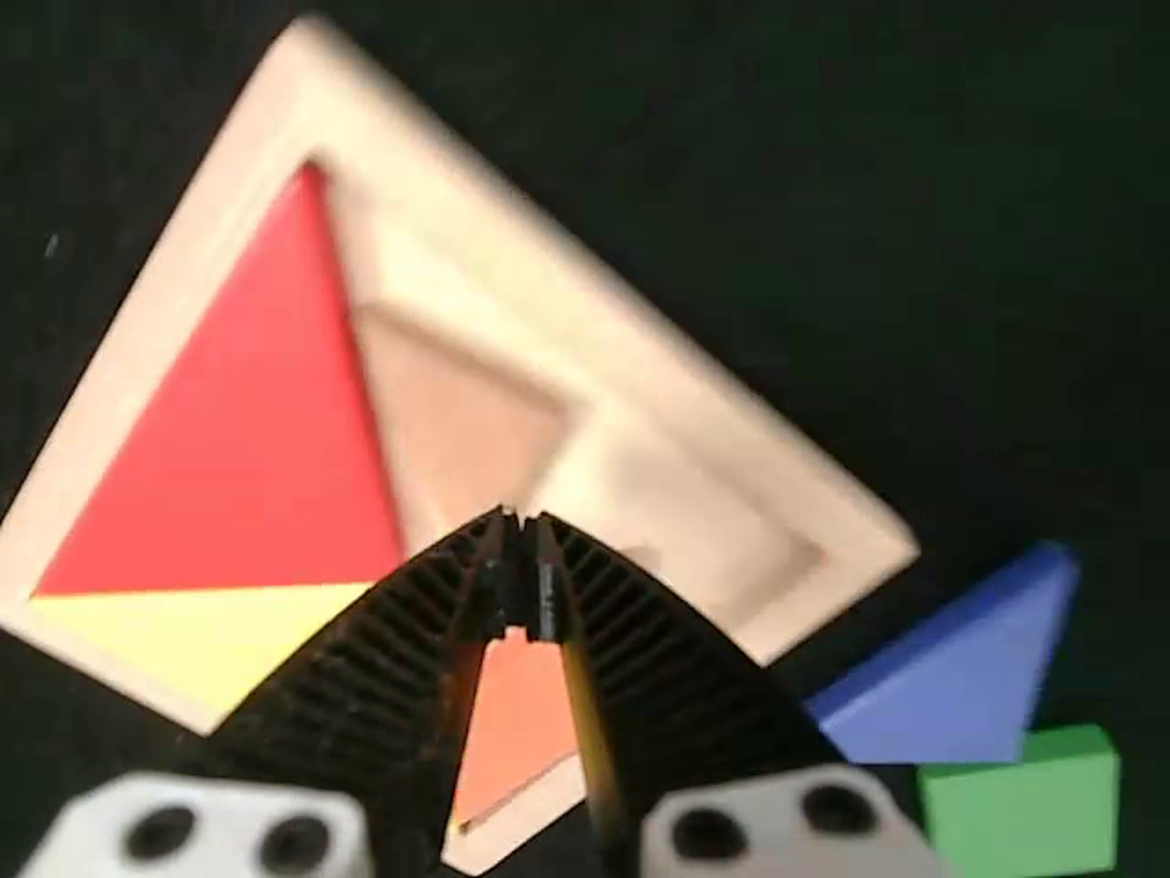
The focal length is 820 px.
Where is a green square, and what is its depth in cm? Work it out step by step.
Position in the image: (1024, 796)
Edge pixels: (925, 817), (1120, 795)
Span in the image = √((1120 - 925)² + (817 - 795)²) = 196 px
Physical span ≈ 3.8 cm
Distance = focal length · physical span / span in the image = 820 · 3.8 / 196 = 15.9 cm
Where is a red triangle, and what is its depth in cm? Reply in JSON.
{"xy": [238, 439], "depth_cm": 13.4}
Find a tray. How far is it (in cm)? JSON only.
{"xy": [732, 458], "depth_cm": 13.2}
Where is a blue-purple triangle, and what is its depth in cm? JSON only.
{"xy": [951, 666], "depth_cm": 14.5}
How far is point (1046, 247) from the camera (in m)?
0.117
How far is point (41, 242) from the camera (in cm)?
12.6
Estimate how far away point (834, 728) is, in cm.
15.5
